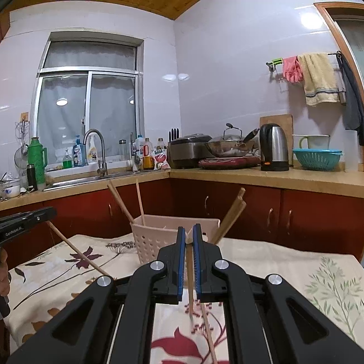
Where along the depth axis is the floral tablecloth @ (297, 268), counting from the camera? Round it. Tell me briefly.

From where the picture was taken, the floral tablecloth @ (297, 268) is about 31 centimeters away.

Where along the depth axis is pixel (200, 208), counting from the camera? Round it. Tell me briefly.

From where the picture was taken, pixel (200, 208) is about 92 centimeters away.

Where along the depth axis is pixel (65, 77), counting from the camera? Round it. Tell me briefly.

From where the picture was taken, pixel (65, 77) is about 117 centimeters away.

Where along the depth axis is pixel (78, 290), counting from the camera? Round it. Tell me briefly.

From where the picture was taken, pixel (78, 290) is about 29 centimeters away.

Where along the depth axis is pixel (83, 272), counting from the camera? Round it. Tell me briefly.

From where the picture was taken, pixel (83, 272) is about 37 centimeters away.

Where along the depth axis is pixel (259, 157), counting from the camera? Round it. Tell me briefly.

From where the picture was taken, pixel (259, 157) is about 102 centimeters away.

